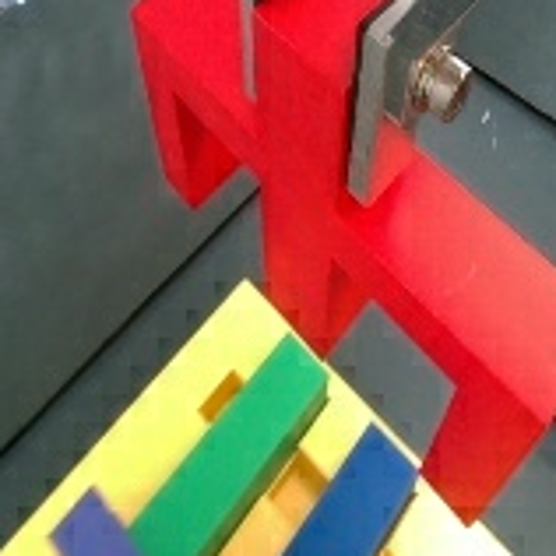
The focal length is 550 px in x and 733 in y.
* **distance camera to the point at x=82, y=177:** 44.6 cm
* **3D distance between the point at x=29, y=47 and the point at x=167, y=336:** 20.4 cm
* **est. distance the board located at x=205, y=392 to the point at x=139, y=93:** 20.6 cm
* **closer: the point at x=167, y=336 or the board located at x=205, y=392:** the board located at x=205, y=392
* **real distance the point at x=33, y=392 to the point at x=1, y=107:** 16.5 cm
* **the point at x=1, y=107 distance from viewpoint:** 41.3 cm
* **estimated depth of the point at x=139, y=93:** 46.7 cm
